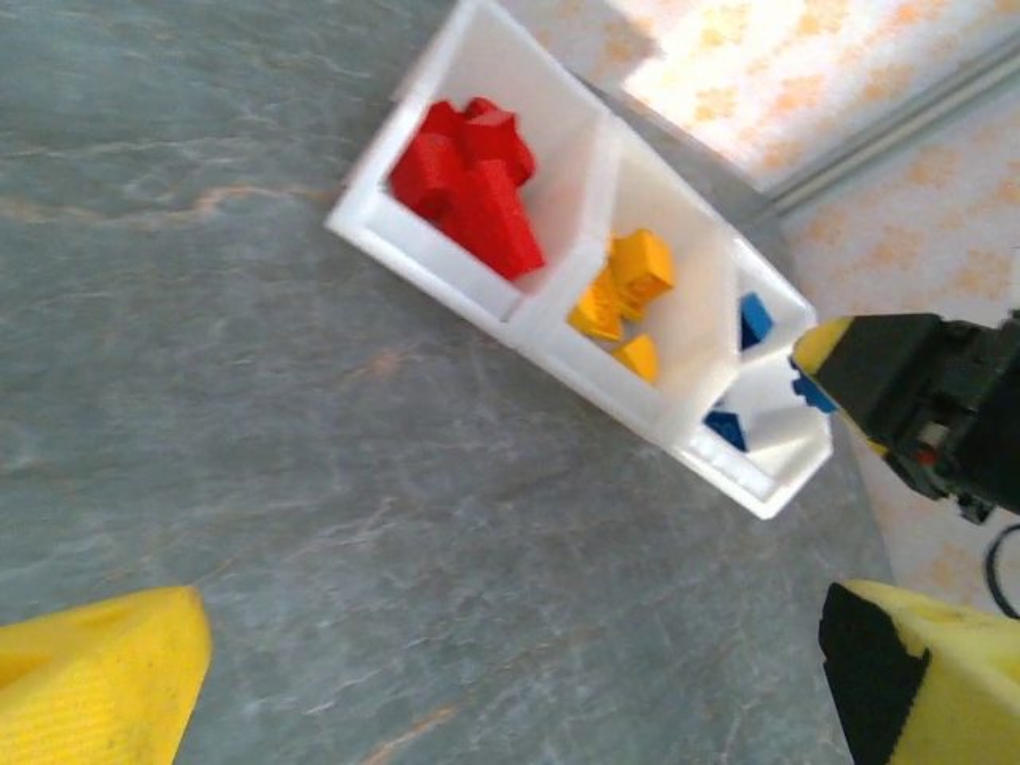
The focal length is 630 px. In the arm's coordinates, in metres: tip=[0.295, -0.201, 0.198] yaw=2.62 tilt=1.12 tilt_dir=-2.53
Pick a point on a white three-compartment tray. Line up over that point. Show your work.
White three-compartment tray: pixel (600, 184)
Going straight down, the gripper lands at: (174, 679)
Offset right in the picture ~ 0.152 m
Offset up in the picture ~ 0.269 m
Picture right, in the arm's axes = (cos(yaw), sin(yaw)) = (cos(2.62), sin(2.62)) = (-0.867, 0.498)
Picture up, in the arm's axes = (-sin(yaw), cos(yaw)) = (-0.498, -0.867)
Move = offset right * picture right + offset up * picture up = 0.152 * (-0.867, 0.498) + 0.269 * (-0.498, -0.867) = (-0.266, -0.158) m
Goal = tip + move = (0.295, -0.201) + (-0.266, -0.158) = (0.029, -0.359) m
Length of the move = sqrt((-0.266)**2 + (-0.158)**2) = 0.309 m
Already lined up (within 0.02 m)? 0.309 >= 0.02, so no
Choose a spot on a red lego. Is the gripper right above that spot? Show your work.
Red lego: pixel (423, 179)
Going straight down, the gripper lands at: (174, 679)
Offset right in the picture ~ 0.062 m
Offset up in the picture ~ 0.255 m
Picture right, in the arm's axes = (cos(yaw), sin(yaw)) = (cos(2.62), sin(2.62)) = (-0.867, 0.498)
Picture up, in the arm's axes = (-sin(yaw), cos(yaw)) = (-0.498, -0.867)
Move = offset right * picture right + offset up * picture up = 0.062 * (-0.867, 0.498) + 0.255 * (-0.498, -0.867) = (-0.181, -0.190) m
Goal = tip + move = (0.295, -0.201) + (-0.181, -0.190) = (0.114, -0.391) m
Length of the move = sqrt((-0.181)**2 + (-0.190)**2) = 0.262 m
Lined up (within 0.02 m)? 0.262 >= 0.02, so no
